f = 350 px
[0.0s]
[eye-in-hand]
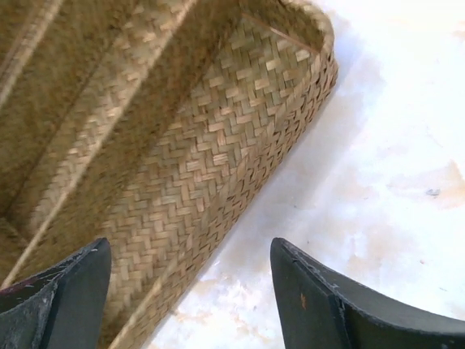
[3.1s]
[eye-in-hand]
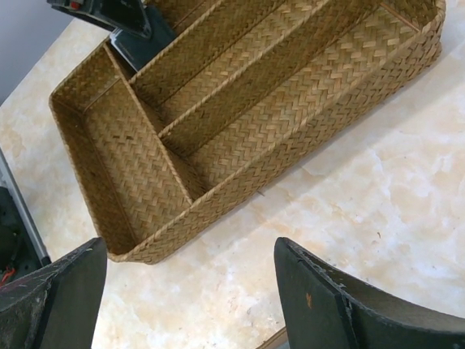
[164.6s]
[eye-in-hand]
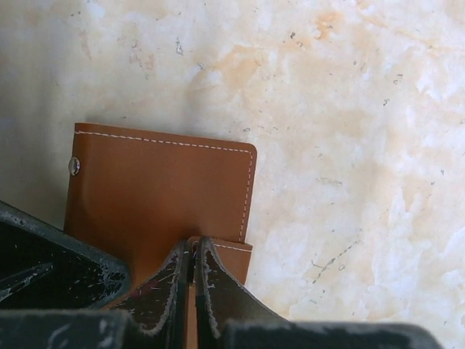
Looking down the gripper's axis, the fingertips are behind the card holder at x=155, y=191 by 0.9 cm.
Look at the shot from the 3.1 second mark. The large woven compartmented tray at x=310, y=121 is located 18.1 cm from the end effector's fingertips.
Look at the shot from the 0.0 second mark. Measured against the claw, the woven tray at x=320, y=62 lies right.
